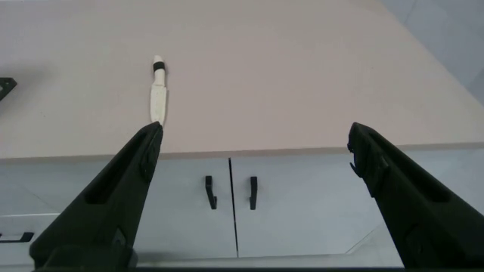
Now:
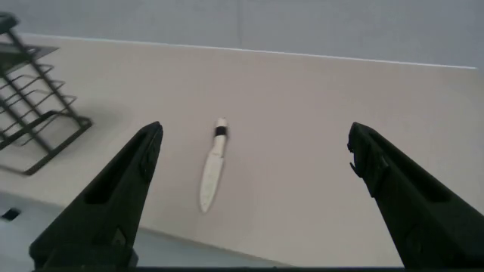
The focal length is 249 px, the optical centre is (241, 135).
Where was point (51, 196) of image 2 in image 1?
out of view
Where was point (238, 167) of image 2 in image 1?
[182, 91]
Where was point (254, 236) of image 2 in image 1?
[207, 138]
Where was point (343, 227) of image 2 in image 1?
[278, 115]
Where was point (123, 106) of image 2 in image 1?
[47, 62]
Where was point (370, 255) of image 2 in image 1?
[301, 129]
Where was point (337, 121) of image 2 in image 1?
[263, 41]
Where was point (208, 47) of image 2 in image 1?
out of view
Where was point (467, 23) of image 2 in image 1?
out of view
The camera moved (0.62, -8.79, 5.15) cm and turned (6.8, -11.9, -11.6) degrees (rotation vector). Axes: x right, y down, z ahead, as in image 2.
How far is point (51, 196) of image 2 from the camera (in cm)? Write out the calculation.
Same point in image 1: out of view, so can't triangulate
Depth by eye ~ 39.3 cm
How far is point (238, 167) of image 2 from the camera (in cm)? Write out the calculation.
Same point in image 1: (182, 91)
Lens distortion: small
Corrected for the turn = (182, 91) rotated by (-6.8, 11.9, 11.6) degrees = (242, 116)
Disparity in y = 116 - 167 = -51 px
Pixels from centre = 116 - 135 = -19 px
Depth = (focal length * move down - pixels from centre * move ahead) / disparity = (249 * (-8.79) - (-19) * 5.15) / (-51) = (-2188.71 - (-97.85)) / (-51) = -2090.86 / (-51) = 41.0 cm
